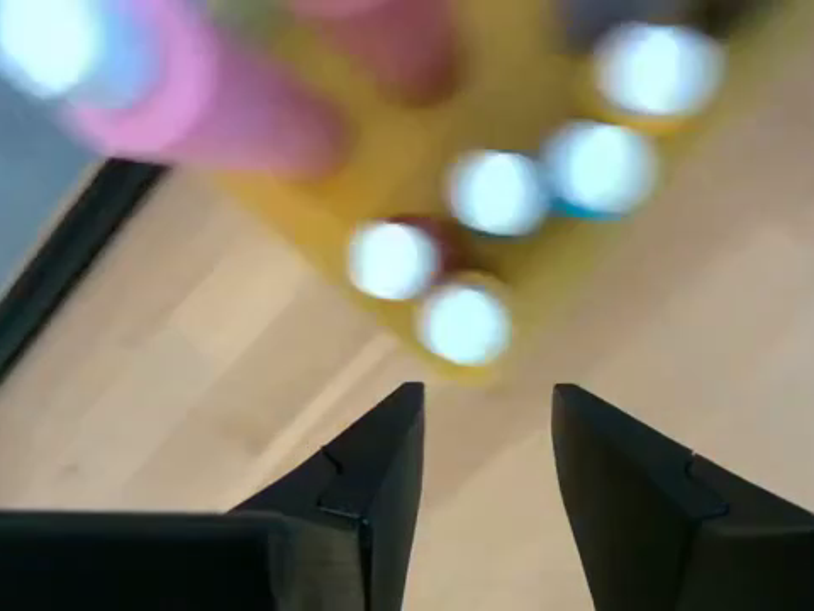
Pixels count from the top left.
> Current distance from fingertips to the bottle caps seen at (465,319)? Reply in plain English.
Measured from the fingertips, the bottle caps seen at (465,319) is 7.9 cm away.
